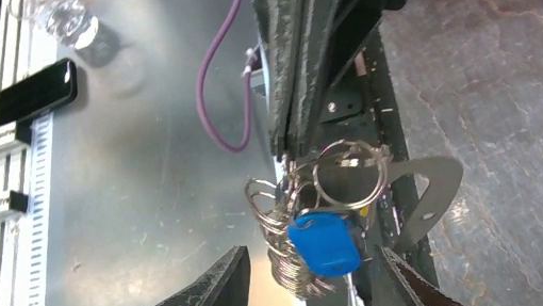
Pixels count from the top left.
Let's figure out how wide the blue key is. Use centimeters. Just the number.
Answer: 2.0
Can you tell how far the blue key is from the camera in centimeters? Just the number.
Answer: 16.6
